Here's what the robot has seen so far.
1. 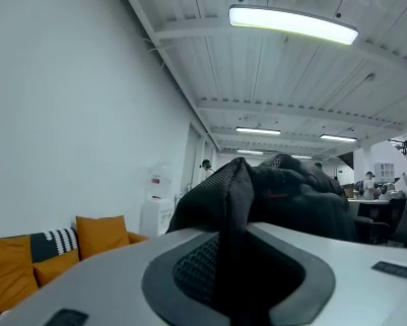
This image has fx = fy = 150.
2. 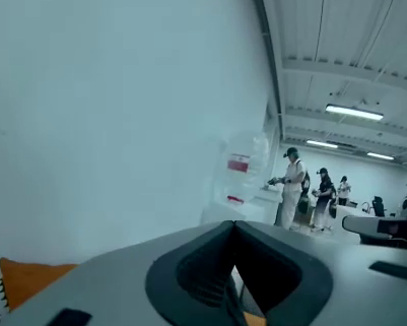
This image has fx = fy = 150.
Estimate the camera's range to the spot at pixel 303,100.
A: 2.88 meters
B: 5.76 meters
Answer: A
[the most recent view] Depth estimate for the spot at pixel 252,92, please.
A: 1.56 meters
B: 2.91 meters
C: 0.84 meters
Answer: A
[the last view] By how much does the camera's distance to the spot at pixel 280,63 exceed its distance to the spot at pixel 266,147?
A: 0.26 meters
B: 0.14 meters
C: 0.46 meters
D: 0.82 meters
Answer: D
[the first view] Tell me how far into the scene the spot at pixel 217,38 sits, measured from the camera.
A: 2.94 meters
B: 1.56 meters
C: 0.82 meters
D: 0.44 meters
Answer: B
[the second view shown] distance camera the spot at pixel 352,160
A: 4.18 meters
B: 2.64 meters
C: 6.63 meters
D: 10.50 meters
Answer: A
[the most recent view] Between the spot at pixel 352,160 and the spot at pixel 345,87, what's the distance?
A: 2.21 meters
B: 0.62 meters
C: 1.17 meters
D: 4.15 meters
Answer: D
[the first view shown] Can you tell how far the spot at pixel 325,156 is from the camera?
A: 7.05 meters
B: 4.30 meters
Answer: B
